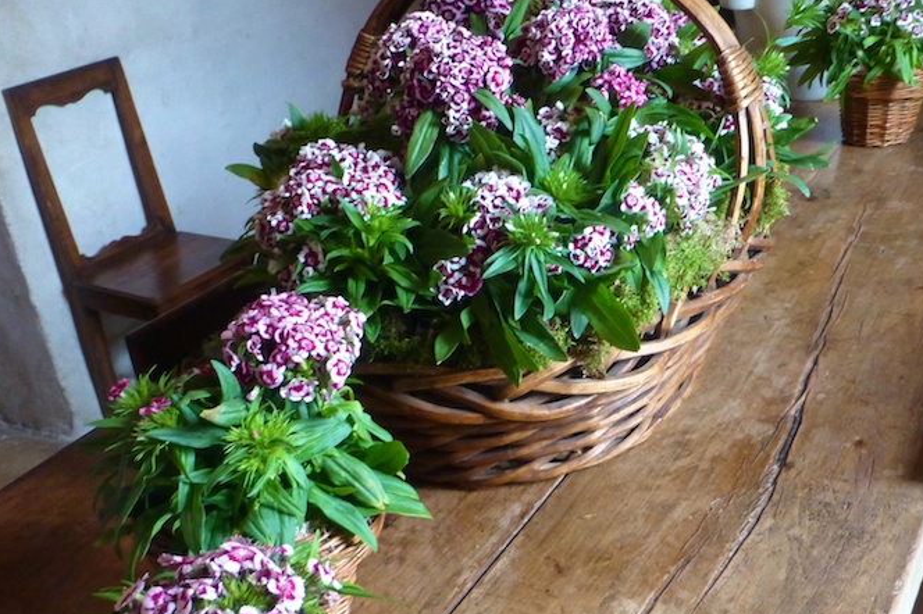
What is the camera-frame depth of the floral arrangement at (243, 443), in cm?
94.5
